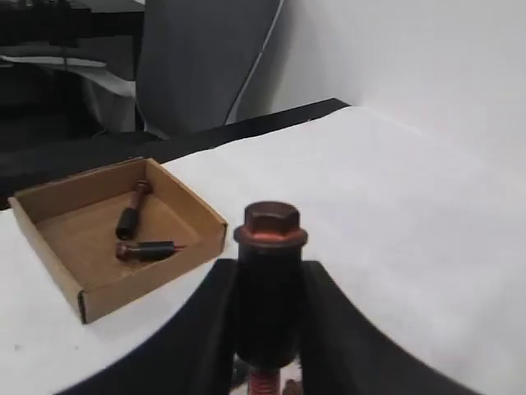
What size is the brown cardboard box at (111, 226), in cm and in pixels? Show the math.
True span: about 15.8 cm
Edges: (43, 262), (186, 188)
Apparent span = sqrt((186 - 43)^2 + (262 - 188)^2) = 161 px
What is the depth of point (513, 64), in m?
0.634
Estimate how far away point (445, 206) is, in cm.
58.1
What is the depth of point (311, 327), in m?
0.094
